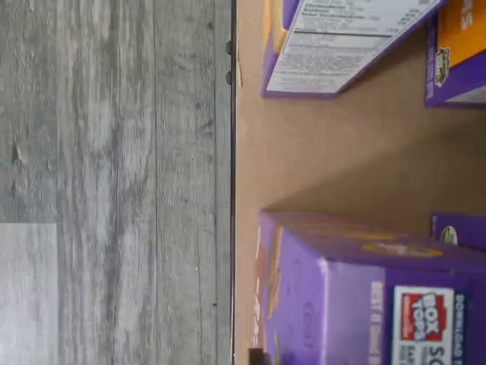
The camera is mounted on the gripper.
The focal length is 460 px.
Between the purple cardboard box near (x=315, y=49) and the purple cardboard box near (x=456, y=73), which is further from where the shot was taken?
The purple cardboard box near (x=456, y=73).

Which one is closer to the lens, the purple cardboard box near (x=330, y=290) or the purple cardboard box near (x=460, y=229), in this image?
The purple cardboard box near (x=330, y=290).

